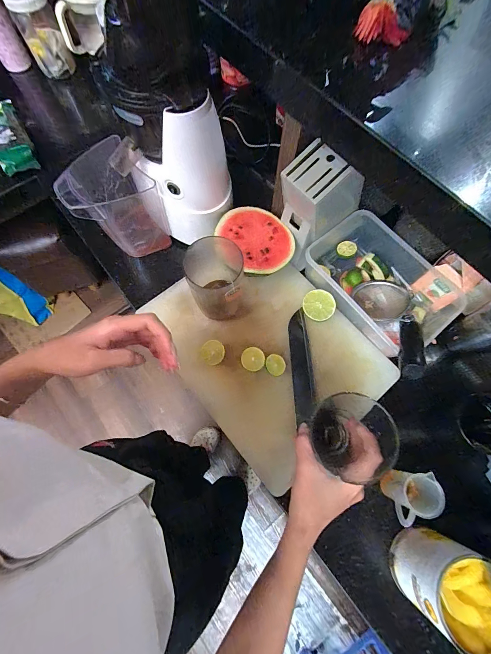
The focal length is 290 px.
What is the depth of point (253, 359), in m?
0.500
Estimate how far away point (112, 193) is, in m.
0.474
